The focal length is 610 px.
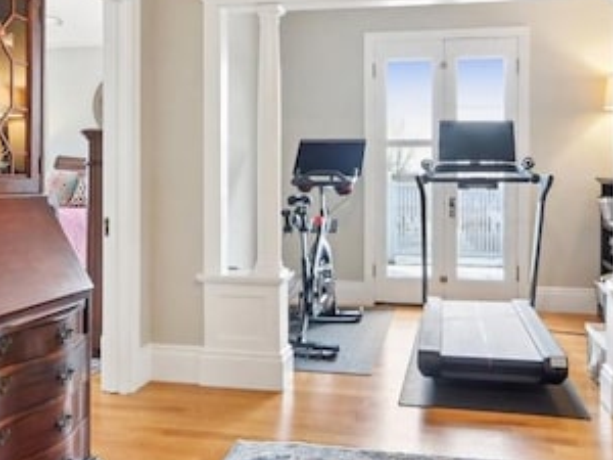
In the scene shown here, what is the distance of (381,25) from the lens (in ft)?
17.9

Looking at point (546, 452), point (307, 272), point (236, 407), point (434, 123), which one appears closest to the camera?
point (546, 452)

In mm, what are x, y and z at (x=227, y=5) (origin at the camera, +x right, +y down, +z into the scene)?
(-443, -1282, 3409)

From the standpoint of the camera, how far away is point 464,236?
5515 mm

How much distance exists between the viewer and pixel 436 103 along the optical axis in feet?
17.8

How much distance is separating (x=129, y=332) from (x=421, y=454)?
68.4 inches

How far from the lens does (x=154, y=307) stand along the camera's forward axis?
3.69 m

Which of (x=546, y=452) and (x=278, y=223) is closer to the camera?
(x=546, y=452)

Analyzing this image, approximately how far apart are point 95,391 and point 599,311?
13.1 feet

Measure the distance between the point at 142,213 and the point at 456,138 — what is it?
2352 millimetres

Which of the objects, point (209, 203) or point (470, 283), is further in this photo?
point (470, 283)

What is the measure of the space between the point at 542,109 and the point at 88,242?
12.6 feet

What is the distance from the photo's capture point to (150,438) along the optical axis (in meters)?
2.89

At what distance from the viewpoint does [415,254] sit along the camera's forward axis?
566 centimetres

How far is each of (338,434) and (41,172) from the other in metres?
1.72

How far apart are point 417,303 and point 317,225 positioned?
4.71 feet

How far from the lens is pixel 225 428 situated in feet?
9.81

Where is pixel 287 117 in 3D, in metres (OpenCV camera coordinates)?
(-0.18, -1.08, 5.76)

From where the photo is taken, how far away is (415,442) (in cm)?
279

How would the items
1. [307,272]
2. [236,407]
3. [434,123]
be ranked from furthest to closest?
1. [434,123]
2. [307,272]
3. [236,407]

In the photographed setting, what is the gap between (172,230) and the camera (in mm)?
3621

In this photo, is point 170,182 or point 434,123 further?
point 434,123

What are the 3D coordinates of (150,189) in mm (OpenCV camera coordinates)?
(-897, -247, 3586)
